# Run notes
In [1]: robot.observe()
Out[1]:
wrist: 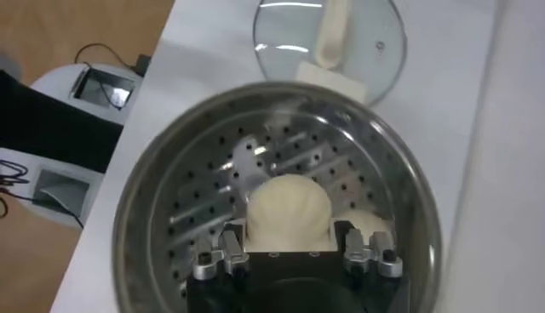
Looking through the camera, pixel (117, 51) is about 125.8cm away.
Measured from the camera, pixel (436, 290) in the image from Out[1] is 25.3cm away.
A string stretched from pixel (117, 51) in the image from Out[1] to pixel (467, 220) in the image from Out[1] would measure 143.3cm.
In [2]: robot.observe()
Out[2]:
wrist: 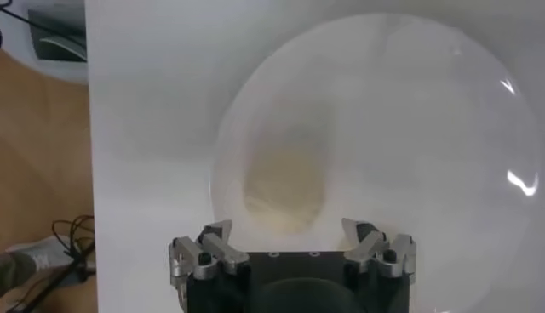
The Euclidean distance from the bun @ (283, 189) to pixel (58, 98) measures 99.2cm.
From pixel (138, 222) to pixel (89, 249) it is 89.8cm.
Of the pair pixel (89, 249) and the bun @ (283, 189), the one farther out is pixel (89, 249).
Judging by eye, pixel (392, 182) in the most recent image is 28.3cm from the camera.
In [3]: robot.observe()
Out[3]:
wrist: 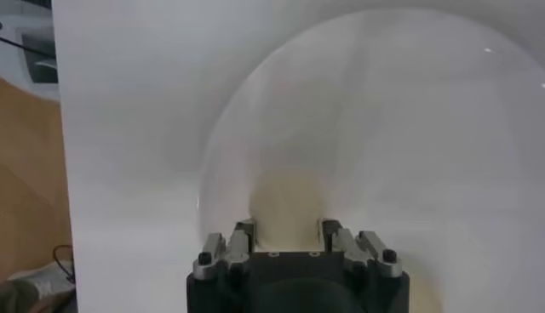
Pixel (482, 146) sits 23.2cm from the camera.
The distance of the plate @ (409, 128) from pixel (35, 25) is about 87.4cm.
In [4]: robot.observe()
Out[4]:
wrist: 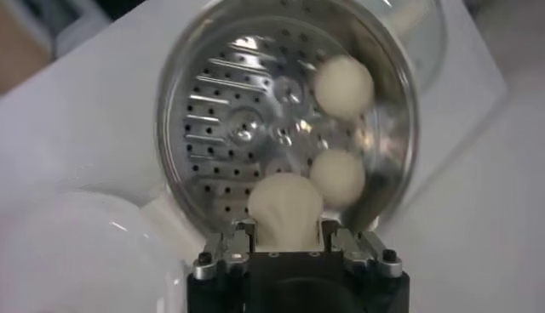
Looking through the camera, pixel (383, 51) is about 32.8cm away.
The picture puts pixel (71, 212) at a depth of 41.6cm.
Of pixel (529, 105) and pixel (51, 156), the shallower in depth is pixel (51, 156).
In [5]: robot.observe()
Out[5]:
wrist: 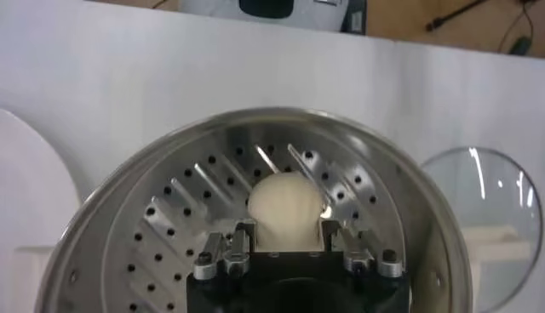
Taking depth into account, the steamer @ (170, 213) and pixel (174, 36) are 24.5cm apart.
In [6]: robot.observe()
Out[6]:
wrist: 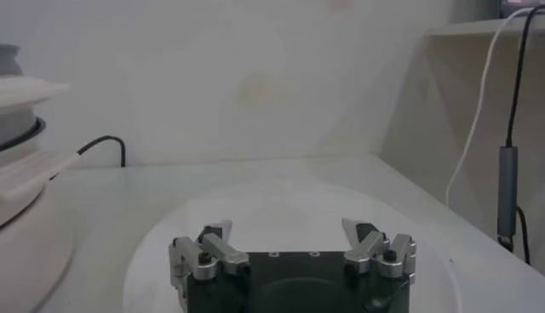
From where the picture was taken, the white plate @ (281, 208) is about 39.9cm away.
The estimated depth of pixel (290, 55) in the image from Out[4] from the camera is 35.7cm.
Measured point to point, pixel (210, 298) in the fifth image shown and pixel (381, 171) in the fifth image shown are 17.7cm apart.
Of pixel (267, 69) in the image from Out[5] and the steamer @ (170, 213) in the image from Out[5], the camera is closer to the steamer @ (170, 213) in the image from Out[5].
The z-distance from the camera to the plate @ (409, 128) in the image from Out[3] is 23.2cm.
